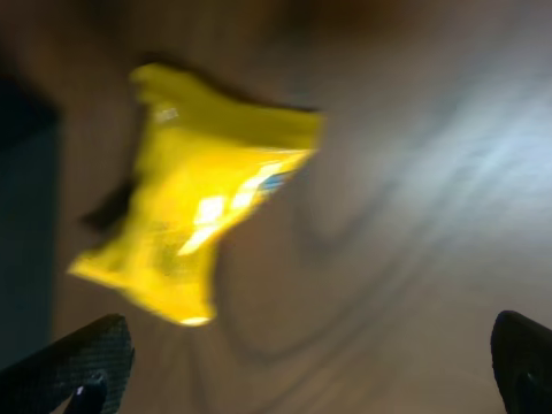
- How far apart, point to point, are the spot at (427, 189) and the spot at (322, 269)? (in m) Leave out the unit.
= 0.062
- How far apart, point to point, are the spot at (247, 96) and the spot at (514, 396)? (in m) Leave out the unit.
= 0.119
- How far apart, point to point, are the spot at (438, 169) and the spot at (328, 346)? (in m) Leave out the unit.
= 0.120
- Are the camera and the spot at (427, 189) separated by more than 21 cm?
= Nope
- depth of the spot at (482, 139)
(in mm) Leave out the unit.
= 123
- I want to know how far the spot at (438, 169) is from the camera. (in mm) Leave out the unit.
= 133
